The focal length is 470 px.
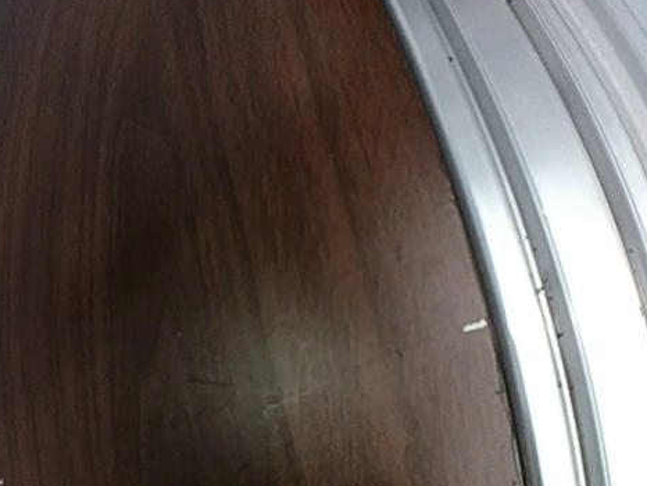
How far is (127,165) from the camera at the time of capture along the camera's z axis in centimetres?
14.2

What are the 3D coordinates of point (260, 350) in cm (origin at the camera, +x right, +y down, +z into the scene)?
(-1.6, 2.7, 11.6)

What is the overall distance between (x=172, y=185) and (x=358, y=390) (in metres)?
0.08

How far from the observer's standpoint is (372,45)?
0.14 m

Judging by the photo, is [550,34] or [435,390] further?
[550,34]

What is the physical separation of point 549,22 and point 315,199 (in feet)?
0.34

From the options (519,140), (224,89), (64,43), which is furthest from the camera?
(64,43)

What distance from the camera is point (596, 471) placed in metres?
0.09

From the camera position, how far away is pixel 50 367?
0.12 metres

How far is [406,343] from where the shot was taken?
0.11 meters

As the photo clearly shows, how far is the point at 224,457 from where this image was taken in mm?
108

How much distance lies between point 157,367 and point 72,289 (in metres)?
0.04

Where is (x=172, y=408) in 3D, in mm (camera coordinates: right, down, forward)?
(-40, 44, 114)

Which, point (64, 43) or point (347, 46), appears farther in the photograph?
point (64, 43)

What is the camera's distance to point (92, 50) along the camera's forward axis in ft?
0.54

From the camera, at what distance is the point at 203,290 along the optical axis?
0.12m

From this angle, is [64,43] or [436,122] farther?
[64,43]

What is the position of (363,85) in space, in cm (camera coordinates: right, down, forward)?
(1.2, -4.9, 13.9)

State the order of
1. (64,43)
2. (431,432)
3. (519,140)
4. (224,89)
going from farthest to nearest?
(64,43) > (224,89) > (519,140) > (431,432)

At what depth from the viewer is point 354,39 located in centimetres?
14.6

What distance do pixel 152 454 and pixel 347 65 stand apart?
129mm

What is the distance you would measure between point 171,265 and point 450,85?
3.88 inches

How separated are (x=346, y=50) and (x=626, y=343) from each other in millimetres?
120
